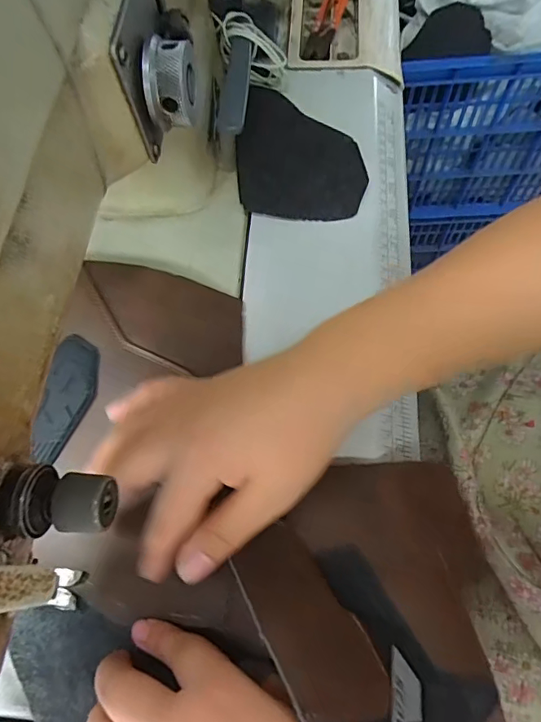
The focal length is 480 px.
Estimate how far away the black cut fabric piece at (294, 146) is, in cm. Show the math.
Opposite edges: (276, 90), (276, 217)
Real span ≈ 10.0 cm
Apparent span = 217 − 90 = 127 px
Distance = focal length × real span / apparent span = 480 × 10.0 / 127 = 37.8 cm
